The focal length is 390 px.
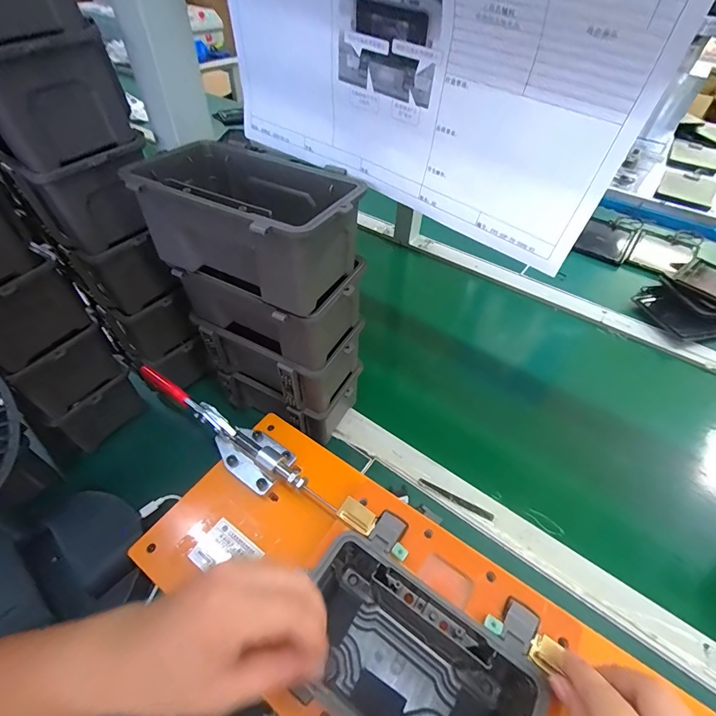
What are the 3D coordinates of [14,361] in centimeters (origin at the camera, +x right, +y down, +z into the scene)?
(-31.2, 0.3, 35.3)

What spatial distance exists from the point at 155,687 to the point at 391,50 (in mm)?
381

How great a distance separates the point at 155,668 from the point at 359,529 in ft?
0.543

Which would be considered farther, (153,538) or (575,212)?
(153,538)

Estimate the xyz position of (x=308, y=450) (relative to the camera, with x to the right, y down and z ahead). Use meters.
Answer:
(-0.051, 0.096, 0.404)

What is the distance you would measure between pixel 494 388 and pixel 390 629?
4.078 feet

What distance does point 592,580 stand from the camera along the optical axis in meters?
0.400

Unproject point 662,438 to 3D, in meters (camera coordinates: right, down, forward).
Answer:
(0.952, 0.251, 1.211)

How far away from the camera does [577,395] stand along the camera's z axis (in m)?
1.389

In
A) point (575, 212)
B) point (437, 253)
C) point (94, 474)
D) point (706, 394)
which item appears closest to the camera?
point (575, 212)

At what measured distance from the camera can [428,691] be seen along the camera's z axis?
1.028 ft

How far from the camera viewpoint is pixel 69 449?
452 millimetres

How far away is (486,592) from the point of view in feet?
0.990

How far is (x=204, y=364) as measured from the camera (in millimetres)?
531

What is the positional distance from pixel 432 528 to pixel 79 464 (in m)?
0.418

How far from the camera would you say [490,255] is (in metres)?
0.820

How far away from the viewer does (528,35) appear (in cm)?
19.6

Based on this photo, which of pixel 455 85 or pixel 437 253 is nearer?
pixel 455 85

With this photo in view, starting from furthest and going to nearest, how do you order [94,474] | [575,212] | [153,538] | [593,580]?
1. [94,474]
2. [593,580]
3. [153,538]
4. [575,212]

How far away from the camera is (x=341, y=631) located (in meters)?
0.338

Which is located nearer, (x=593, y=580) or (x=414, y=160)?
(x=414, y=160)

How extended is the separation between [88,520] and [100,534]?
0.82 inches

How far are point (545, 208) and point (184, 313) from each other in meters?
0.379
